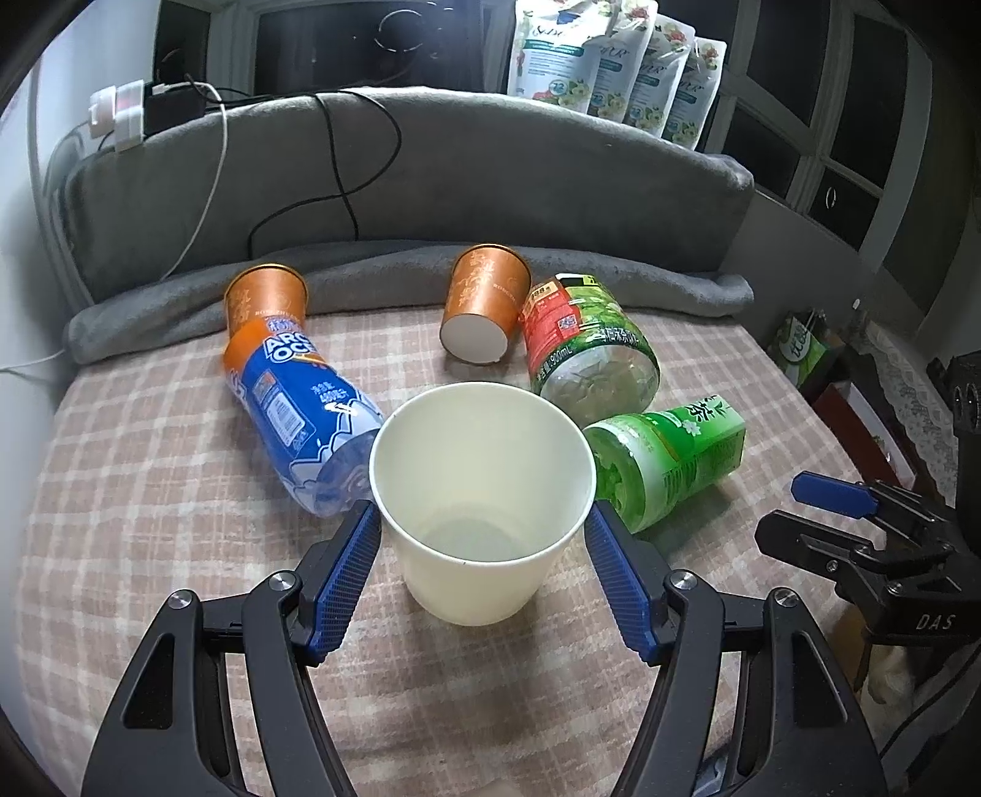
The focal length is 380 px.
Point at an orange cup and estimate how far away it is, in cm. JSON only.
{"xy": [488, 278], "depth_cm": 27.9}
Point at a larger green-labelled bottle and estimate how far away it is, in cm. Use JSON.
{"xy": [655, 460], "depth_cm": 17.3}
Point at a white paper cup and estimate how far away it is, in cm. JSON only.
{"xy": [482, 474], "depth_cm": 16.9}
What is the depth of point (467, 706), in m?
0.136
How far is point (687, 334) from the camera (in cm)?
38.6
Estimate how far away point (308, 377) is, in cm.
18.0
